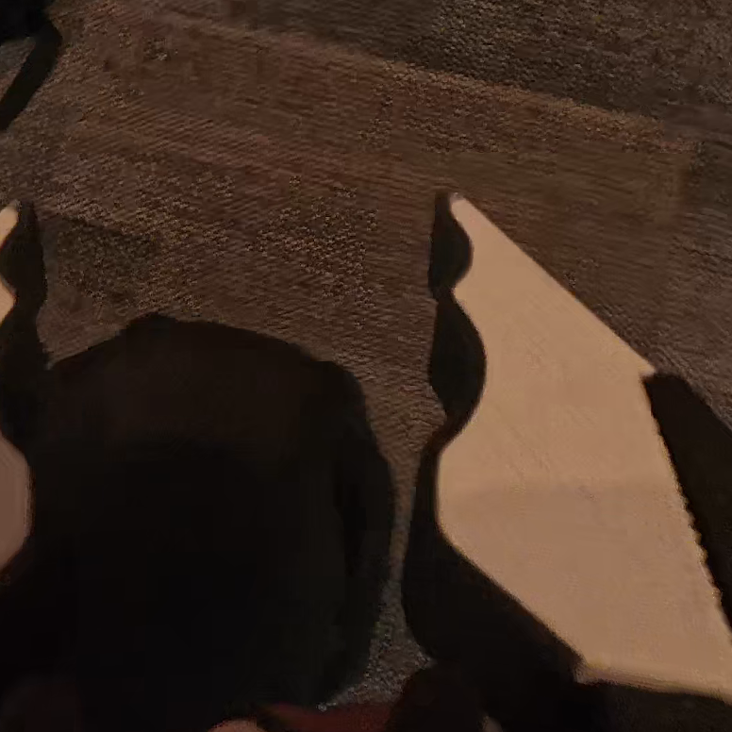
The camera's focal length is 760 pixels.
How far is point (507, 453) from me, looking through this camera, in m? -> Approximately 0.087 m
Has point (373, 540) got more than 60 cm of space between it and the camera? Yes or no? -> No
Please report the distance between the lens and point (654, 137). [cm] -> Approximately 81.1 cm
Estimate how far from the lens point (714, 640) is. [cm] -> Approximately 7.3 cm
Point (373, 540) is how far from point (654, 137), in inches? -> Approximately 25.8 in
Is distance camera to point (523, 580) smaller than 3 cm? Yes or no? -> No
